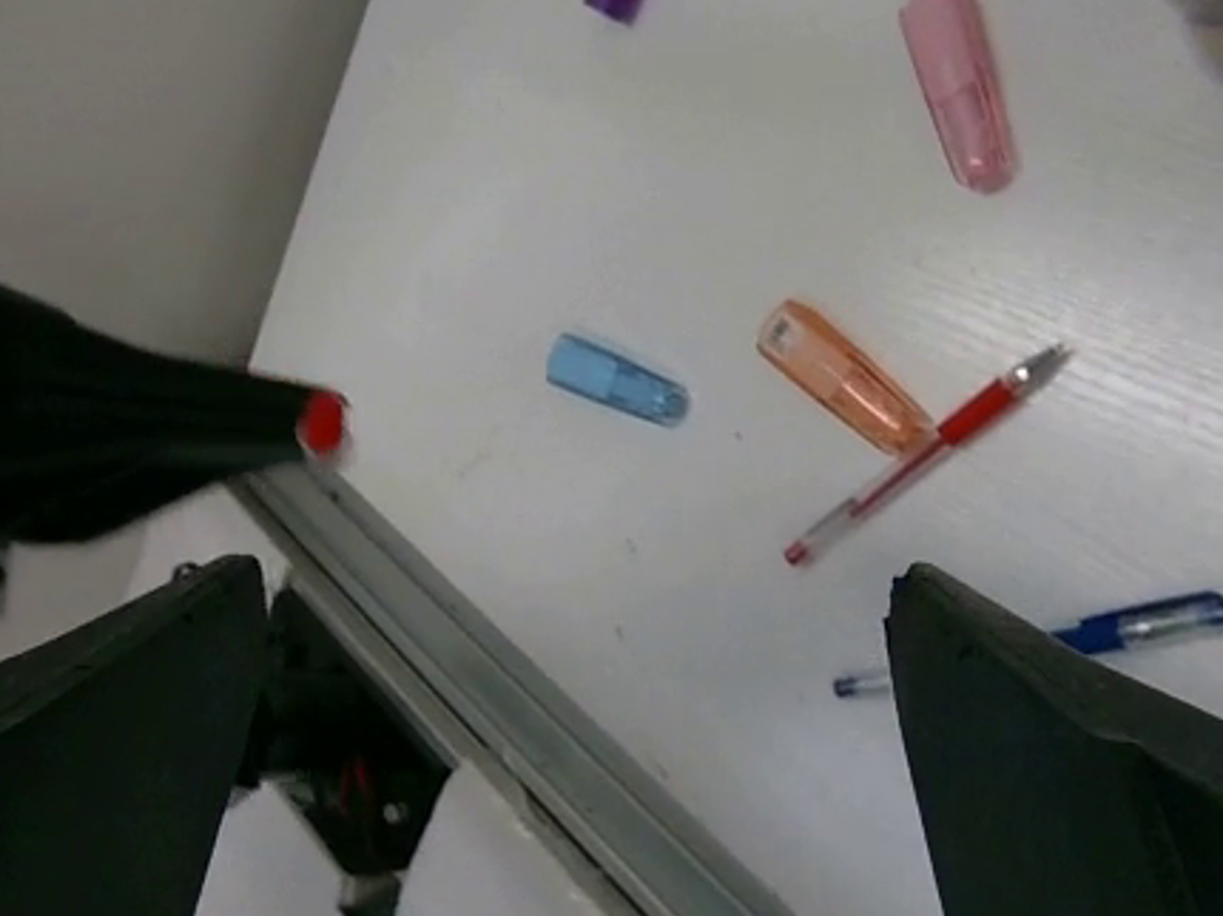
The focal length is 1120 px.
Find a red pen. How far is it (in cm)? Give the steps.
Position in the image: (1031, 376)
Edges: (789, 558), (1064, 347)
Size in pixels = sqrt((1064 - 789)^2 + (558 - 347)^2) = 347 px
Real size: about 13.5 cm
Depth = focal length * real size / size in pixels = 1120 * 13.5 / 347 = 43.6 cm
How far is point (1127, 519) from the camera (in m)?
0.373
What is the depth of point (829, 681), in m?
0.447
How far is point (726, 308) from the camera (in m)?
0.503
